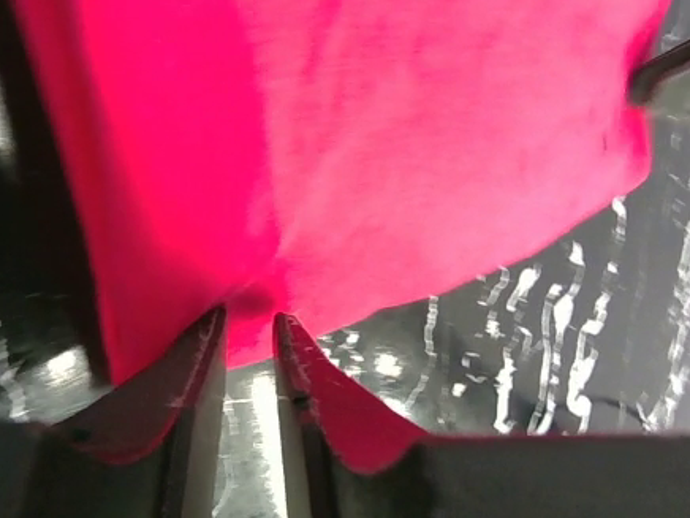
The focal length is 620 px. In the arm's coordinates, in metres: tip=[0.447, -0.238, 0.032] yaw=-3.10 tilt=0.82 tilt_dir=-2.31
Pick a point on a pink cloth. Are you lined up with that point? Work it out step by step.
Pink cloth: at (333, 86)
Spot straight below the gripper: (218, 313)
Offset right in the picture ≈ 0.033 m
Offset up in the picture ≈ 0.056 m
Picture right, in the arm's axes = (cos(yaw), sin(yaw)) = (cos(-3.10), sin(-3.10)) = (-0.999, -0.042)
Picture up, in the arm's axes = (-sin(yaw), cos(yaw)) = (0.042, -0.999)
Move = offset right × picture right + offset up × picture up = 0.033 × (-0.999, -0.042) + 0.056 × (0.042, -0.999) = (-0.031, -0.057) m
Goal = tip + move = (0.447, -0.238) + (-0.031, -0.057) = (0.416, -0.295) m
Length of the move = √((-0.031)² + (-0.057)²) = 0.065 m
Lined up (within 0.02 m)? 0.065 ≥ 0.02, so no
